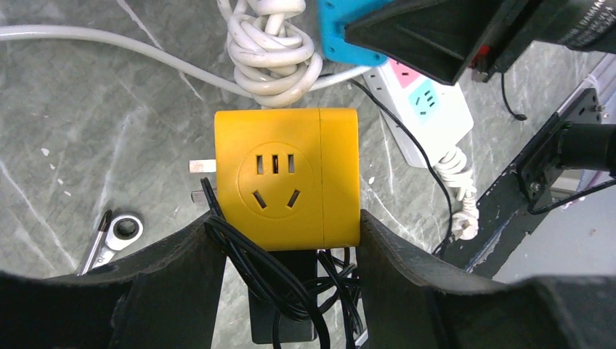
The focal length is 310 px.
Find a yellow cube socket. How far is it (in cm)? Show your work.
Pixel: (288, 149)
Endpoints: (217, 182), (358, 177)
Apparent size = √((358 - 217)² + (182 - 177)²) = 141 px
Real size ≈ 5.5 cm
Depth = focal length · real size / apparent size = 310 · 5.5 / 141 = 12.1 cm
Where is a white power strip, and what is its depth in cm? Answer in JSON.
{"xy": [426, 103], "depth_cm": 29.6}
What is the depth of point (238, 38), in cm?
15.0
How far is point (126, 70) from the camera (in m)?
0.214
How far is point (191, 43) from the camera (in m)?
0.229
